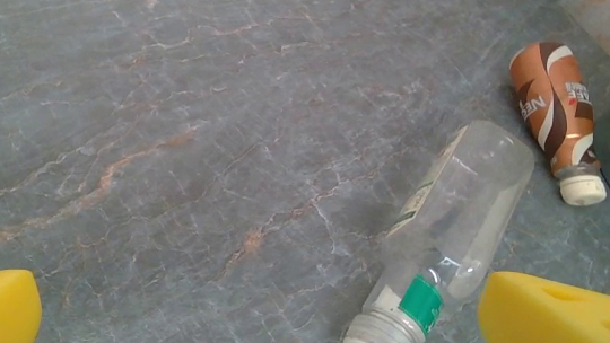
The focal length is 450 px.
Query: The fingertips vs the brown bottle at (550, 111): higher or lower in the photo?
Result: In the photo, the fingertips appear lower than the brown bottle at (550, 111).
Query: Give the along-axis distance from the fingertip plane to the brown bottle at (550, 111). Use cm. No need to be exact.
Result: I'd say 32 cm.
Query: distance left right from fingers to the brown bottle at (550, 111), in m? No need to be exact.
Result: It comes to 0.28 m to the right.
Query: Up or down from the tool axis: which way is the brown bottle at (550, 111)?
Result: Move down.
